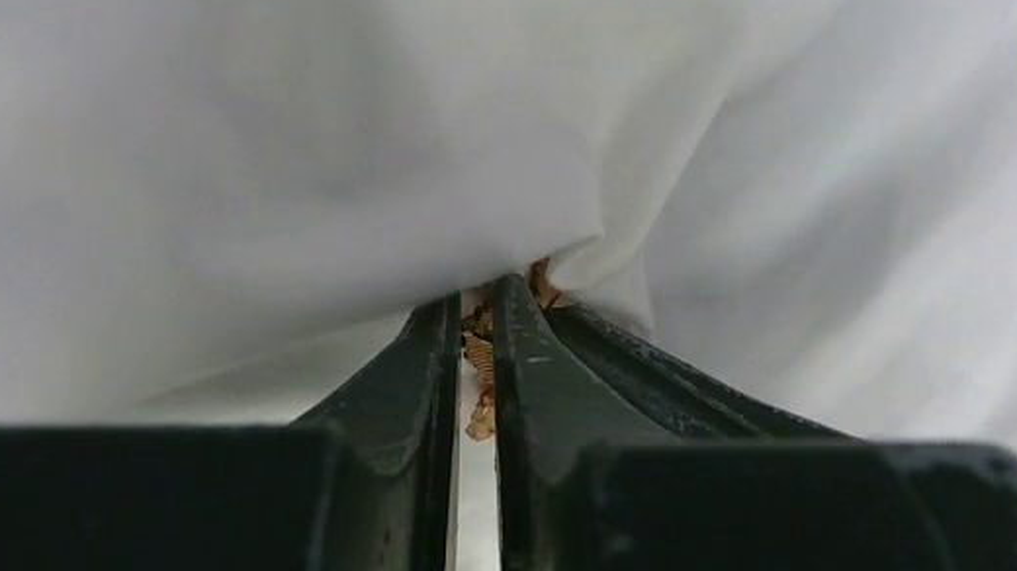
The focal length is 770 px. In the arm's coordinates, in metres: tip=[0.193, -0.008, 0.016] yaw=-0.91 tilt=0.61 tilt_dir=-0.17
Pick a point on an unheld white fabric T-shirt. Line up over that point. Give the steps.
Unheld white fabric T-shirt: at (263, 38)
Where the gripper would land: (479, 294)
Error right in the picture ≈ -0.034 m
Error up in the picture ≈ 0.054 m
Picture right, in the arm's axes = (cos(yaw), sin(yaw)) = (cos(-0.91), sin(-0.91)) = (0.614, -0.790)
Picture up, in the arm's axes = (-sin(yaw), cos(yaw)) = (0.790, 0.614)
Move = error right × picture right + error up × picture up = -0.034 × (0.614, -0.790) + 0.054 × (0.790, 0.614) = (0.022, 0.060) m
Target = tip + move = (0.193, -0.008) + (0.022, 0.060) = (0.215, 0.052) m
Distance to move = √(0.022² + 0.060²) = 0.064 m
Lined up before moving (within 0.02 m)? 0.064 ≥ 0.02, so no
